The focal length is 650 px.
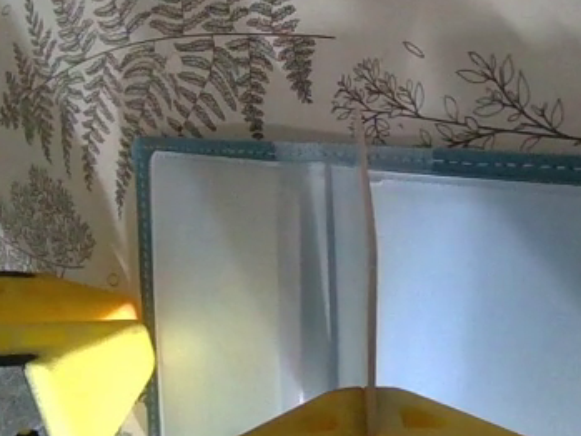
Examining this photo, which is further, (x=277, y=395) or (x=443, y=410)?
(x=277, y=395)

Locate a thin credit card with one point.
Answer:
(370, 262)

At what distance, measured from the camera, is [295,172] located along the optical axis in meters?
0.14

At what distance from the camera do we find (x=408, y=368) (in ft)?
0.43

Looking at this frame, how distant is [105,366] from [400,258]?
0.285 feet

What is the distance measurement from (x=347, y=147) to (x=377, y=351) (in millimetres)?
44

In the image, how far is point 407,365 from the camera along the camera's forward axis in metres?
0.13

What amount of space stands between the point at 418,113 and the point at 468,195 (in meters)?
0.02

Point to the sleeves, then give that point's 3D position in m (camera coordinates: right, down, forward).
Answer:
[525,310], at (0.041, 0.016, 0.112)

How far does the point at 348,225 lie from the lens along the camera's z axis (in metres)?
0.14

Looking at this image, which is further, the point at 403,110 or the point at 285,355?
the point at 285,355

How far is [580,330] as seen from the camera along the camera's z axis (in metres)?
0.11

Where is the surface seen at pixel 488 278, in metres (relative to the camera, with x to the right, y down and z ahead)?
(0.036, 0.011, 0.115)

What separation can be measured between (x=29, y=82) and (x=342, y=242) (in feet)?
0.50

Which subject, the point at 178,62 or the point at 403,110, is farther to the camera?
the point at 178,62

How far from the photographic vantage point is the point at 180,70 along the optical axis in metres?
0.18

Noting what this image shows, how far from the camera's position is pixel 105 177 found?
212 millimetres

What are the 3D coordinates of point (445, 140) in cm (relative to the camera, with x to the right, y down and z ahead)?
(3.1, -1.6, 12.8)

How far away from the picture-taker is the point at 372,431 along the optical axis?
78 mm
